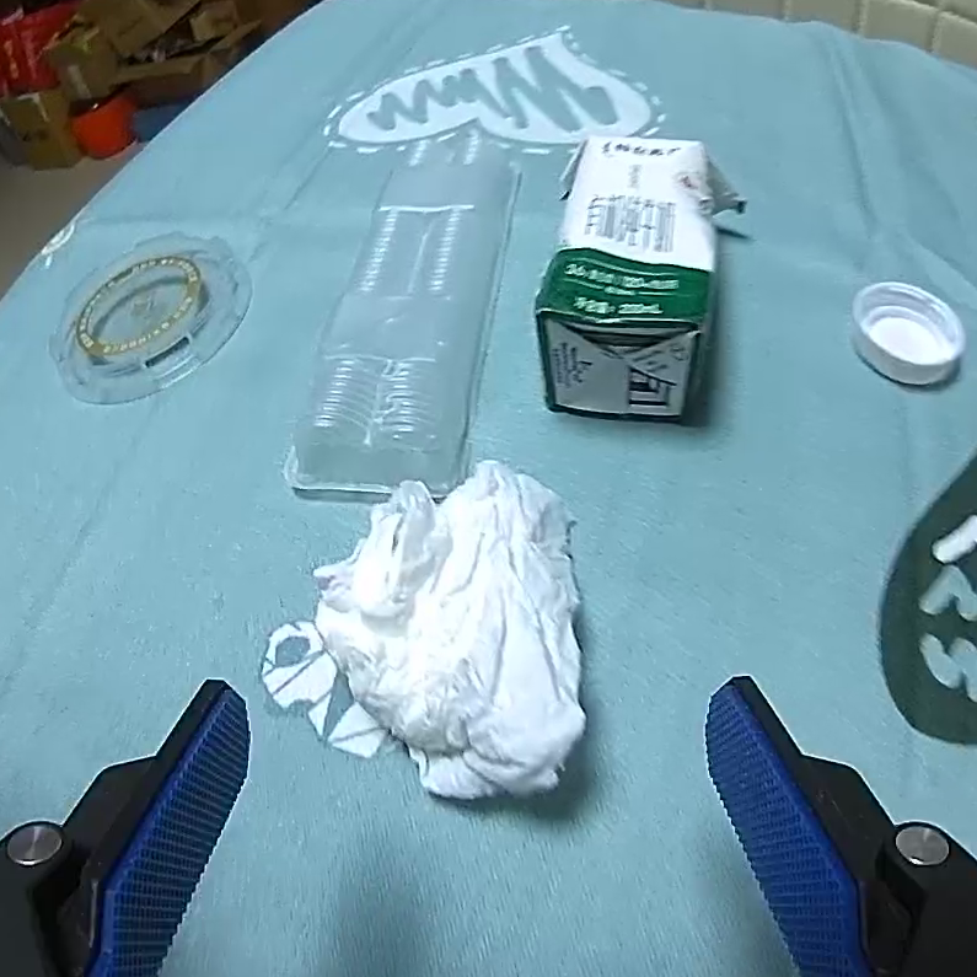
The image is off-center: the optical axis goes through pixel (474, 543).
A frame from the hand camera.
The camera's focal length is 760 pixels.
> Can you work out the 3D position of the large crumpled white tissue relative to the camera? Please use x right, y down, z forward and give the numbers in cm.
[-0.2, 2.6, 16.2]
